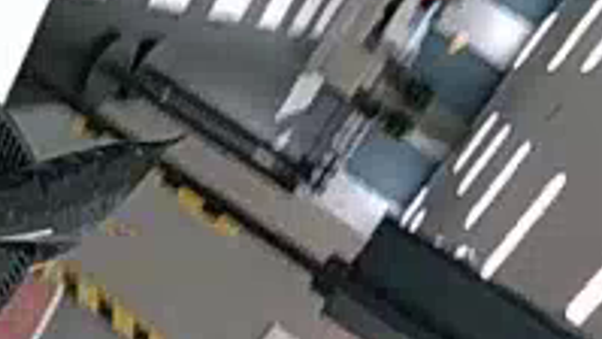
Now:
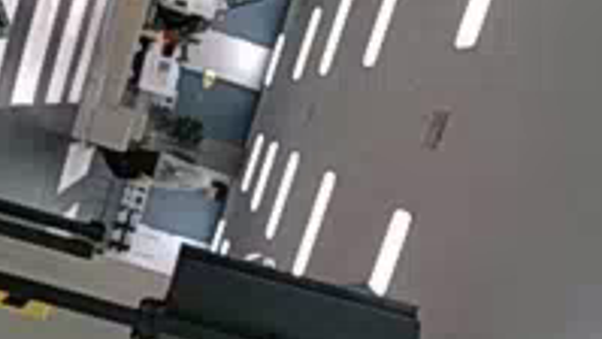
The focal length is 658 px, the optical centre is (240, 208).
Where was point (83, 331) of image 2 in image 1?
[263, 260]
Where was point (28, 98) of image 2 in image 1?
[276, 20]
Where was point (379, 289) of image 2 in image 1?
[578, 317]
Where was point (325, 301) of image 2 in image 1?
[521, 318]
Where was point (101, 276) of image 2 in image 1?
[295, 216]
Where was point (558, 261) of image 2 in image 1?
out of view
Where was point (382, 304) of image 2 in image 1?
out of view
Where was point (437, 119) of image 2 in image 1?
out of view
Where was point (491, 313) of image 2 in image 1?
out of view
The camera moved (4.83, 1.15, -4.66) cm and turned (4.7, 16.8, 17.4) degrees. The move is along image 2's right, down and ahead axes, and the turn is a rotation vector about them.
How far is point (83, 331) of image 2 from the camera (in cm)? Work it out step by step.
Same point in image 1: (263, 260)
Lens distortion: small
With the camera's turn undone = (263, 260) rotated by (-4.7, -16.8, -17.4) degrees = (92, 337)
Shift in x = 92 - 83 = 9 px, too small to triangulate
Depth ~ 234.9 cm
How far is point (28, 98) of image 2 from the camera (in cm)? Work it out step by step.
Same point in image 1: (276, 20)
Lens distortion: small
With the camera's turn undone = (276, 20) rotated by (-4.7, -16.8, -17.4) degrees = (32, 98)
Shift in x = 32 - 28 = 4 px, too small to triangulate
Depth ~ 435.9 cm
